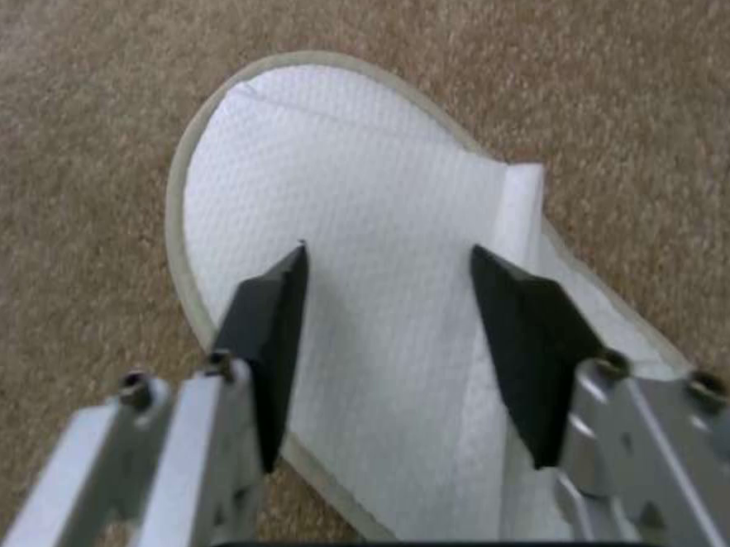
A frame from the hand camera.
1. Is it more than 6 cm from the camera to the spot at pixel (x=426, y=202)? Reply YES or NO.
YES.
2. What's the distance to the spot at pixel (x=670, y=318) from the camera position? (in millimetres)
147
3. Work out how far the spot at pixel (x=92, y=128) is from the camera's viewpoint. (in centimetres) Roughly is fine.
18
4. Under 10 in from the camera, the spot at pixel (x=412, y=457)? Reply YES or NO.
YES.
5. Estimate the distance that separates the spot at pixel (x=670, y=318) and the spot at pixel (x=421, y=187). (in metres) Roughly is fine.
0.10
